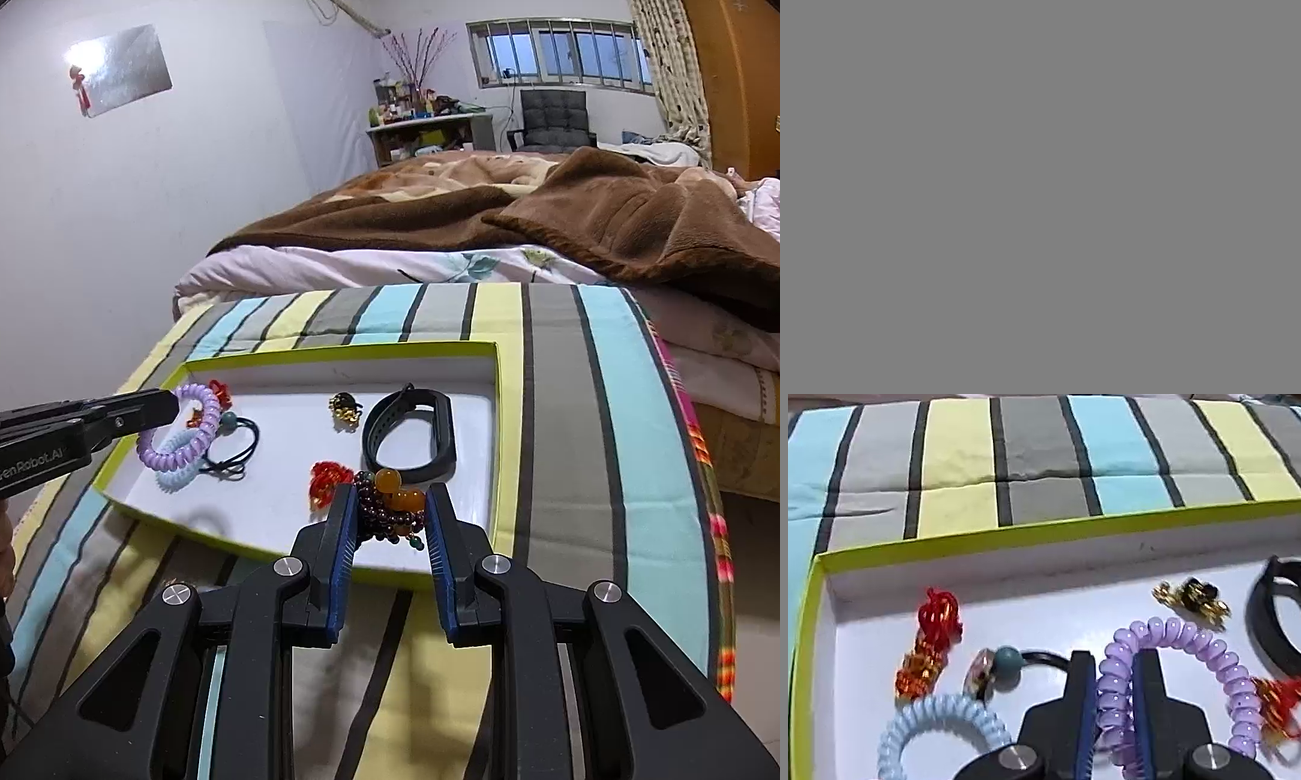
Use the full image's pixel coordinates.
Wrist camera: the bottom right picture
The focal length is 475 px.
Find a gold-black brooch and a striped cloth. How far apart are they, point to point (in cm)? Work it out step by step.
Gold-black brooch: at (1192, 602), depth ≈ 22.3 cm
Striped cloth: at (965, 451), depth ≈ 28.0 cm
Gap across the image ≈ 15.4 cm
Depth gap = 28.0 - 22.3 = 5.7 cm
Straight-line distance = √(gap across the image² + depth gap²) = √(15.4² + 5.7²) = 16.4 cm
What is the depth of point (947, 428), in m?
0.294
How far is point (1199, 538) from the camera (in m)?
0.248
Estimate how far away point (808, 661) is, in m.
0.155
